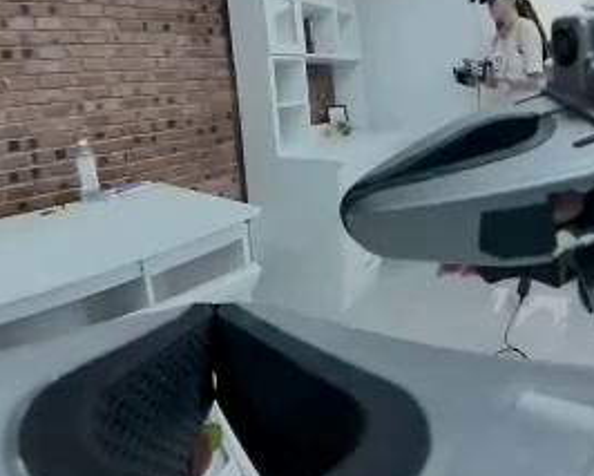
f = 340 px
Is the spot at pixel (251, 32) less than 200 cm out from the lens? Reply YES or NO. YES.
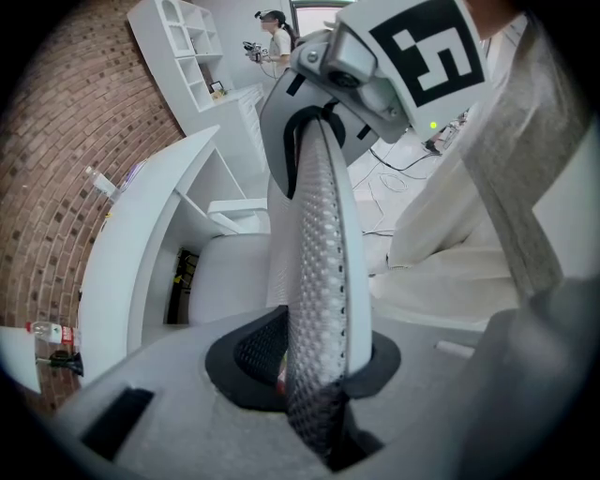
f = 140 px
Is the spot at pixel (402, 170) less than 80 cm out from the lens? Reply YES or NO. NO.
